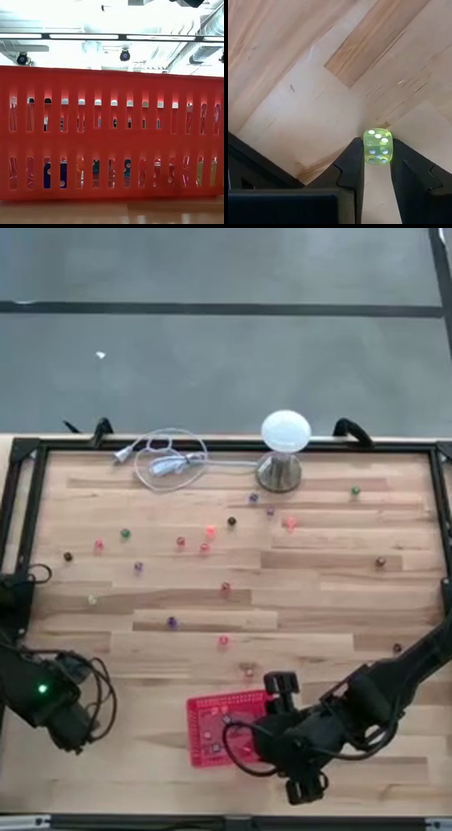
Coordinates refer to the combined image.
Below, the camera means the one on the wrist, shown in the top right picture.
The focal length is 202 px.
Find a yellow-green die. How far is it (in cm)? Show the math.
Location: (377, 147)
Edge pixels: (378, 128), (378, 164)
Size in pixels = 164 − 128 = 36 px
Physical size ≈ 1.9 cm
Depth = focal length × physical size ÷ size in pixels = 202 × 1.9 ÷ 36 = 10.7 cm
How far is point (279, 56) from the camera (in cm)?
9.5
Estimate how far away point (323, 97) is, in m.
0.10
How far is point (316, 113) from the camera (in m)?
0.11
